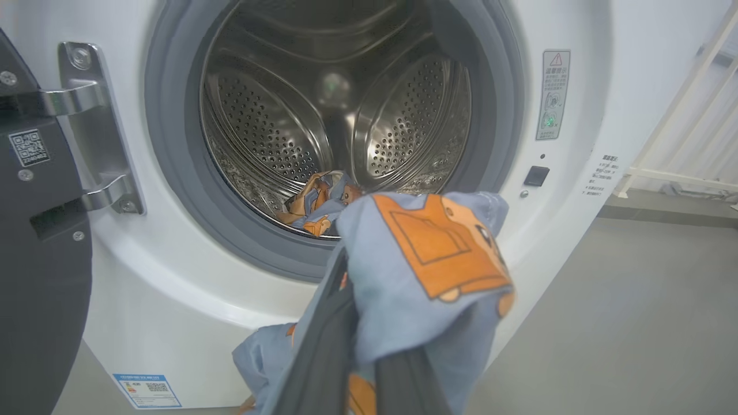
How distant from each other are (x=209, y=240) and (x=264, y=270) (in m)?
0.068

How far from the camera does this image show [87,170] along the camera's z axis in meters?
0.213

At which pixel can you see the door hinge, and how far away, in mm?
(92, 127), 209 mm

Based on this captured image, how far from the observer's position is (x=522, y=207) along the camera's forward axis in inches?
12.87

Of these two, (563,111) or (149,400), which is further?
(149,400)

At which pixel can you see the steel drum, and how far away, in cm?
[323,114], 59.6 cm

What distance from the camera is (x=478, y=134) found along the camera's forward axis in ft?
1.061

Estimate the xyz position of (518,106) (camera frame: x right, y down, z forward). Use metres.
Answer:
(0.141, -0.085, 0.262)

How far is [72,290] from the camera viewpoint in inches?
7.96

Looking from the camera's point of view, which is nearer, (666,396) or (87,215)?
(87,215)

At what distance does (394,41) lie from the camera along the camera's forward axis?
1.735 ft

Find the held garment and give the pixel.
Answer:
(426, 266)

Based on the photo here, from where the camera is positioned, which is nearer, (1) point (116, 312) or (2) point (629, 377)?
(1) point (116, 312)

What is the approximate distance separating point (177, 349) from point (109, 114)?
280 millimetres

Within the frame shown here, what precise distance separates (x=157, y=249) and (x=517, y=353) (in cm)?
71.0

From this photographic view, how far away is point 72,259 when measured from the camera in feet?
0.652

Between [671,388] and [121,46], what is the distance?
3.554 ft

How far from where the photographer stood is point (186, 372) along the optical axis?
0.364 meters

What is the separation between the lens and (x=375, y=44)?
1.723 feet

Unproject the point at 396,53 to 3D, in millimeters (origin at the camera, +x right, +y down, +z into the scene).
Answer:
(57, -280, 543)
